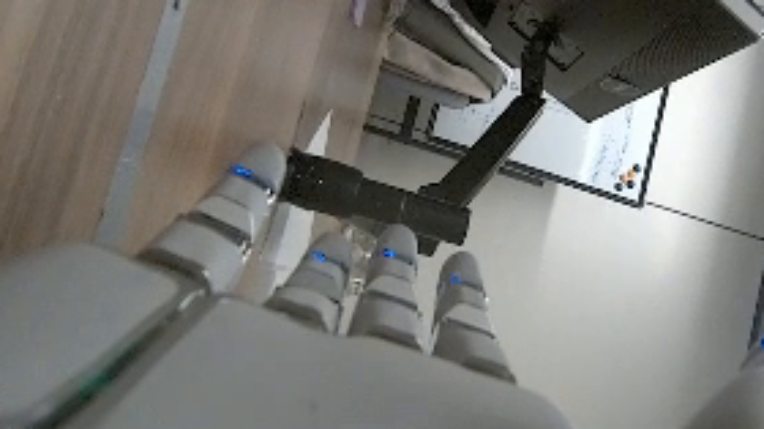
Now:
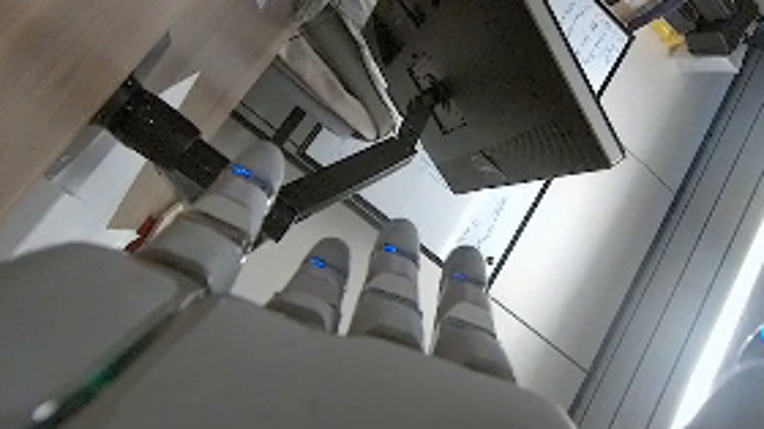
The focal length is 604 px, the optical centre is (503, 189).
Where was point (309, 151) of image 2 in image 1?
[438, 133]
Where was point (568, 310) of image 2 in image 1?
[728, 184]
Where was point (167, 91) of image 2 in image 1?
[314, 140]
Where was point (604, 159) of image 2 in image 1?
[748, 33]
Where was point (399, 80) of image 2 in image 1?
[504, 37]
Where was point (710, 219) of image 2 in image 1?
out of view
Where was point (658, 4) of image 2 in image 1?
out of view
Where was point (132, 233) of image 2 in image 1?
hidden
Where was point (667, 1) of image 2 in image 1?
out of view
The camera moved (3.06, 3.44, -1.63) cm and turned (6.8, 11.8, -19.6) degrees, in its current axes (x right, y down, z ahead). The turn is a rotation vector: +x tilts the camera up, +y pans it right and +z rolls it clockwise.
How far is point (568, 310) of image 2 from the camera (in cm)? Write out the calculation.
In image 1: (728, 184)
Lens distortion: small, but non-square pixels can throw off triangulation
Estimated depth ≈ 252.0 cm
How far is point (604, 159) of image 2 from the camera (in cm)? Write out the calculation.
In image 1: (748, 33)
Lens distortion: small, but non-square pixels can throw off triangulation
Estimated depth ≈ 74.7 cm
